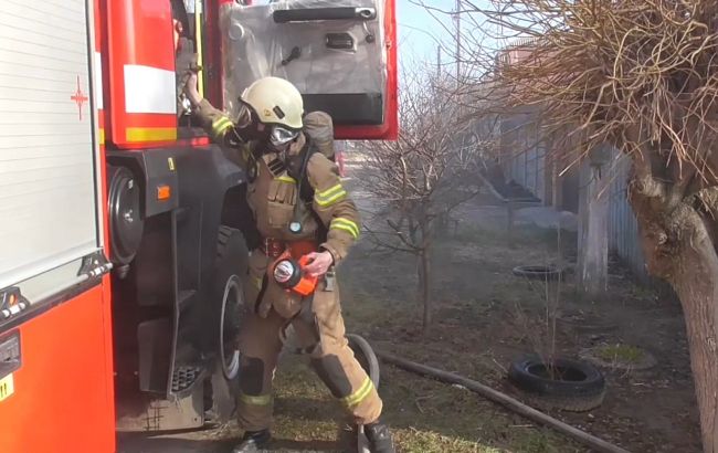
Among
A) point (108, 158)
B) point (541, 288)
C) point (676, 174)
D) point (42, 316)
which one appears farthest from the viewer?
point (541, 288)

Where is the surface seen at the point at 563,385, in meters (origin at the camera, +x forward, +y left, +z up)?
(4.50, -1.17, -0.91)

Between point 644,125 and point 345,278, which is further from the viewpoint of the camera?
point 345,278

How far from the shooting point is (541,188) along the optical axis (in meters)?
14.7

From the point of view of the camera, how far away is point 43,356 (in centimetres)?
203

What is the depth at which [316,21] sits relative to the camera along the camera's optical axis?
3693 millimetres

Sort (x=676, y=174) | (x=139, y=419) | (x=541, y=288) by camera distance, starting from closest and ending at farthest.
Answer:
(x=676, y=174) < (x=139, y=419) < (x=541, y=288)

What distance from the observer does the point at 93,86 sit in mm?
2312

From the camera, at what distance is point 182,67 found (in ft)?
11.7

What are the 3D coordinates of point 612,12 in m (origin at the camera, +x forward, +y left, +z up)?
(2.76, -0.89, 0.75)

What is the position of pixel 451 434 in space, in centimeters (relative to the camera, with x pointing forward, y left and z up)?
(416, -49, -110)

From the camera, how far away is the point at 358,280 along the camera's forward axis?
8.59 metres

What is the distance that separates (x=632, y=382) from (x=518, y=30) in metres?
2.93

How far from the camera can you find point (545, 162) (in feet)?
13.3

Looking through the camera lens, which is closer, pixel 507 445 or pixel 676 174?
pixel 676 174

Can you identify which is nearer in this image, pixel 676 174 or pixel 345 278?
pixel 676 174

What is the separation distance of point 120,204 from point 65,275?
601 millimetres

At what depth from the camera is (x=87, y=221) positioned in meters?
2.27

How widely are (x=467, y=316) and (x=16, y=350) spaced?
5205 mm

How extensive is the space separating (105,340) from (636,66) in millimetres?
2029

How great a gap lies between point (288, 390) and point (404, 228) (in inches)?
135

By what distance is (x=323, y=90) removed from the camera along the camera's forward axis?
3.86 m

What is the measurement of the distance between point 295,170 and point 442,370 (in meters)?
2.15
